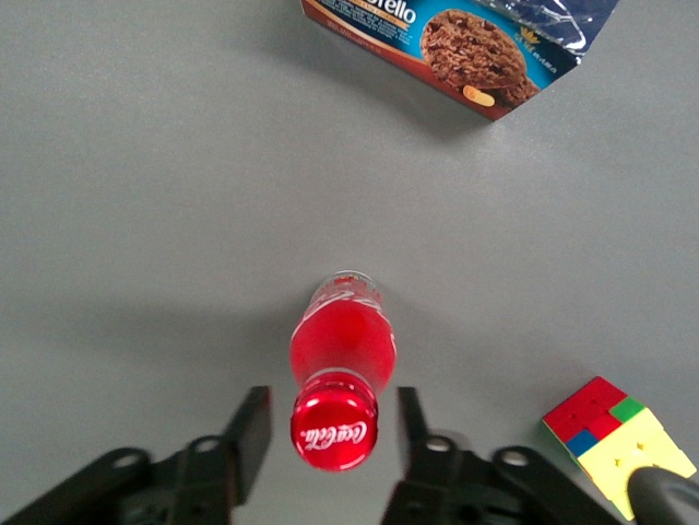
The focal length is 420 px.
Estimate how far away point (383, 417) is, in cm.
32.4
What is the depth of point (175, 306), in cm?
31.4
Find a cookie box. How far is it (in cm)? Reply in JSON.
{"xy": [459, 44], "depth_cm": 23.0}
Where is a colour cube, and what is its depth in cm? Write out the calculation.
Pixel: (612, 438)
Edges: (585, 472), (653, 416)
Apparent size = sqrt((653 - 585)^2 + (472 - 416)^2) = 88 px
Physical size ≈ 5.6 cm
Depth = focal length * physical size / apparent size = 420 * 5.6 / 88 = 26.7 cm
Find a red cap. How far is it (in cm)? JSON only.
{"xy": [335, 429], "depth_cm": 12.6}
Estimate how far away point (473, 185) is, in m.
0.30
